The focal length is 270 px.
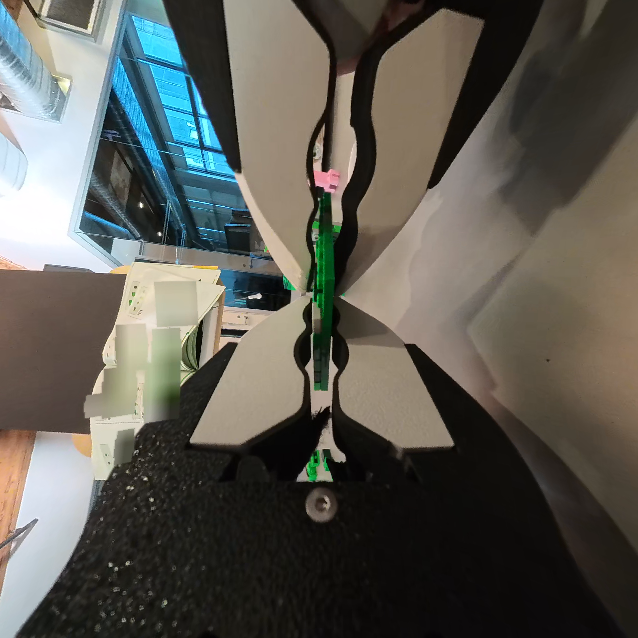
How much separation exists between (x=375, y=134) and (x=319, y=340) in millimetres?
68

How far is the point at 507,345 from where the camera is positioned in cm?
10.0

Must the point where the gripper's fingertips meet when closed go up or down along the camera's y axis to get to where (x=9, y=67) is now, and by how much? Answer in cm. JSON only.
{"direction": "up", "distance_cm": 189.0}

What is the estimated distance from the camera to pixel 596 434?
0.073 meters

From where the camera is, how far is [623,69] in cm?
7.4

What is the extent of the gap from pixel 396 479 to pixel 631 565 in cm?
6.4

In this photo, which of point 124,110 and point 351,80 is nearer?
point 351,80

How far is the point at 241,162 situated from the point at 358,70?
0.145 ft

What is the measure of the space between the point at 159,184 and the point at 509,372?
6.048 metres

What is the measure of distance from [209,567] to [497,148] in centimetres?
16.0

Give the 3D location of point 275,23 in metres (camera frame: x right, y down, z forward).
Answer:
(-0.011, -0.072, 0.065)

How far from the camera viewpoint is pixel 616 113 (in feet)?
0.247

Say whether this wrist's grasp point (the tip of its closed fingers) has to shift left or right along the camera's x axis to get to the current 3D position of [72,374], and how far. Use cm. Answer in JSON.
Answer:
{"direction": "left", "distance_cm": 43.3}

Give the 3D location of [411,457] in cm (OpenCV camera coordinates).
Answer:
(2.1, 3.2, 6.2)

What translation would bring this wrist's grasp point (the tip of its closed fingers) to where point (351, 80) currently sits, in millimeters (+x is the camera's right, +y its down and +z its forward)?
(41, -297, 200)

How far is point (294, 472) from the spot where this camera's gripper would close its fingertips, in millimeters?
117

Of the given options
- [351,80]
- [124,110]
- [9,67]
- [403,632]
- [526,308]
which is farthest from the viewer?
[124,110]

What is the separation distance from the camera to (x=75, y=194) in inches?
93.58

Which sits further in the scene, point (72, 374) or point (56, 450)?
point (56, 450)

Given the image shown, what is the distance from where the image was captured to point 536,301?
3.61 inches

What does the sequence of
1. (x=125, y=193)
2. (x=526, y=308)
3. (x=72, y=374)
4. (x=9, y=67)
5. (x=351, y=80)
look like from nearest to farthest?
(x=526, y=308) < (x=351, y=80) < (x=72, y=374) < (x=9, y=67) < (x=125, y=193)

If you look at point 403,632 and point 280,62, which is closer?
point 403,632

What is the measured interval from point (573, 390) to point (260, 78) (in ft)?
0.407

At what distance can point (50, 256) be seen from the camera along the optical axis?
9.085ft

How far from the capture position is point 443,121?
0.080m

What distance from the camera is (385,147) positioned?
82 millimetres

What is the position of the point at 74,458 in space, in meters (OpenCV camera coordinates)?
(-2.819, 1.610, 3.091)
